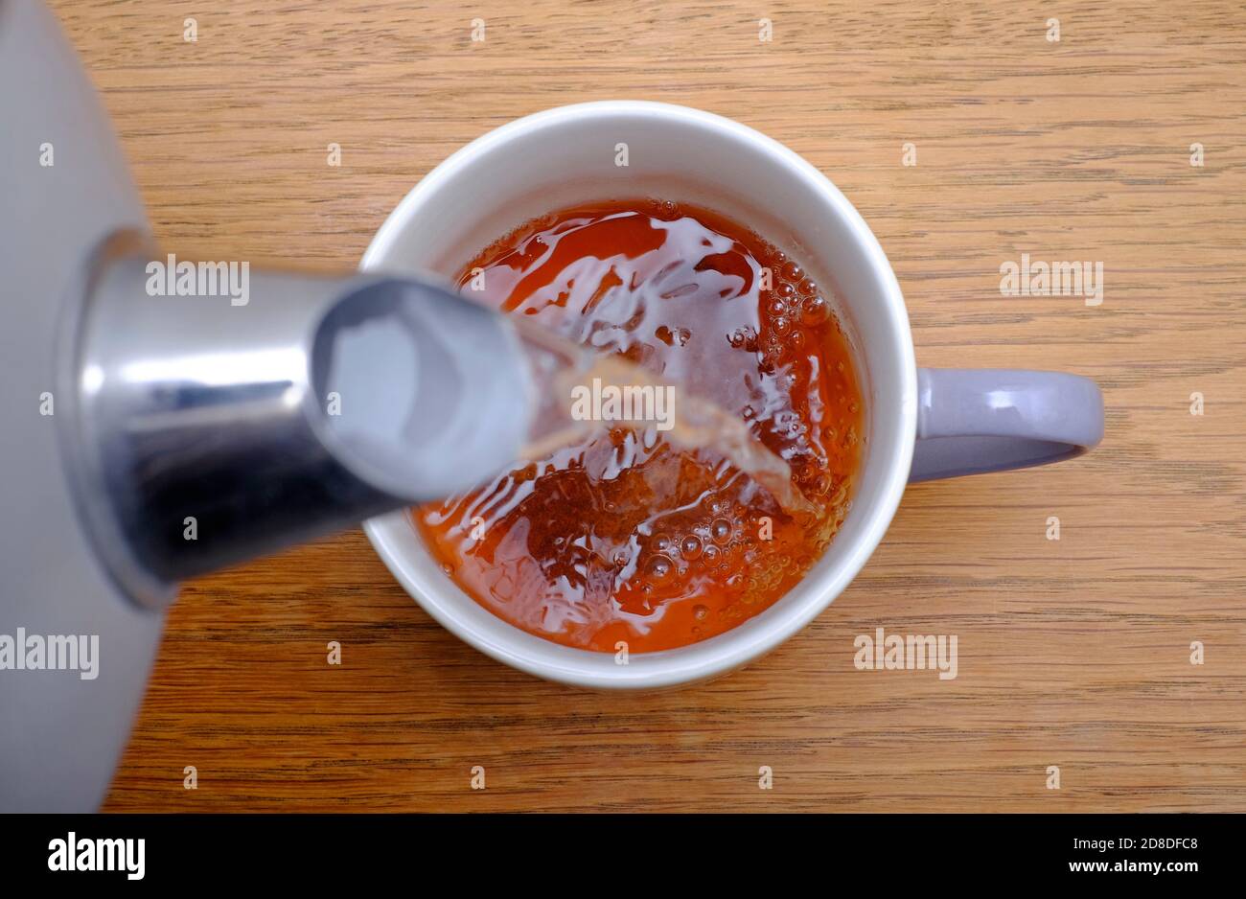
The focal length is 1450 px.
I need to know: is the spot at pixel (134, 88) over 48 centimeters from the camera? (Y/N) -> N.
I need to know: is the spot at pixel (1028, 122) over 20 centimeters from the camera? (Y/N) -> Y.
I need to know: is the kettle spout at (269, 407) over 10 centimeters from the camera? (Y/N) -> Y.
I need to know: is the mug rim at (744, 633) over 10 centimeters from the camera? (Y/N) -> Y.
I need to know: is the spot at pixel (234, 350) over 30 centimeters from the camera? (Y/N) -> N.
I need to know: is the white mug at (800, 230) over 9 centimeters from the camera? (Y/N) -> Y.
